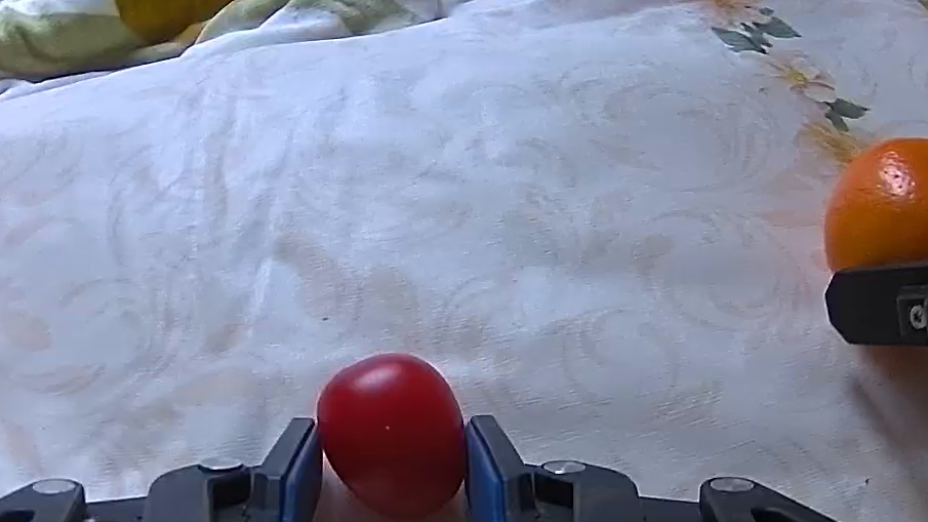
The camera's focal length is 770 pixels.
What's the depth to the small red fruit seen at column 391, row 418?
138 mm

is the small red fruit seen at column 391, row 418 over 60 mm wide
No

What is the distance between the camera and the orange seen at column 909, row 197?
156 mm

